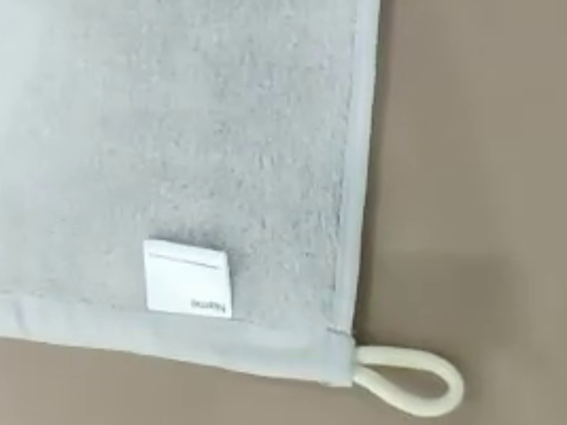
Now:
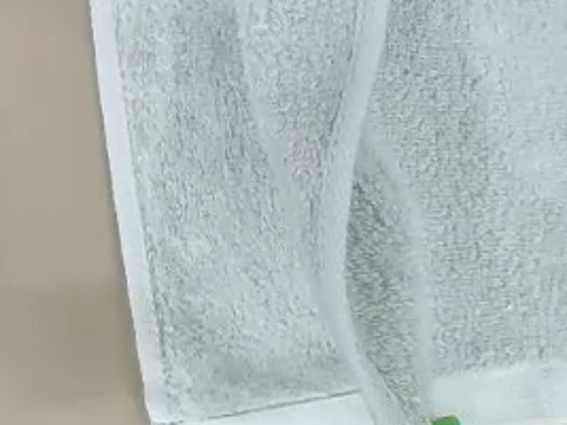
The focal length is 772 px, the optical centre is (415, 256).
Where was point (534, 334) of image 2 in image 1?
[75, 228]
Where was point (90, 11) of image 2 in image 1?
out of view
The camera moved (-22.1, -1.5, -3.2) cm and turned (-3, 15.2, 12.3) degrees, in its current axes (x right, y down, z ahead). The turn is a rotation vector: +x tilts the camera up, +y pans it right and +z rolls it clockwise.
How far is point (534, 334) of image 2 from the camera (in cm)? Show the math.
Match in image 1: (75, 228)
Lens distortion: too large to triangulate
Estimated depth ≈ 24.6 cm
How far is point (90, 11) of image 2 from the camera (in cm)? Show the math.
Match in image 1: out of view, so can't triangulate
Estimated depth ≈ 19.4 cm
